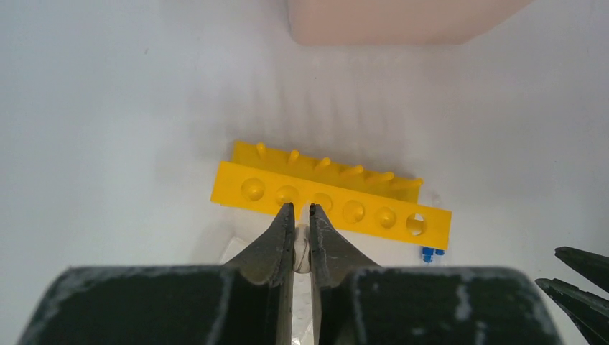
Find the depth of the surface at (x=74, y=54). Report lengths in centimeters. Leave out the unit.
36.3
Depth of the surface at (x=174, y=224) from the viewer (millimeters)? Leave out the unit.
356
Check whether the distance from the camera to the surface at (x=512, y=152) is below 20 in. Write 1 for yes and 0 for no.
1
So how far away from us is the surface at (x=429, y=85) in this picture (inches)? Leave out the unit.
16.2
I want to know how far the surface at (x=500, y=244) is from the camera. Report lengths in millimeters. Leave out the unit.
400
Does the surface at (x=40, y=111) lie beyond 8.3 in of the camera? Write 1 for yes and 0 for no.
1
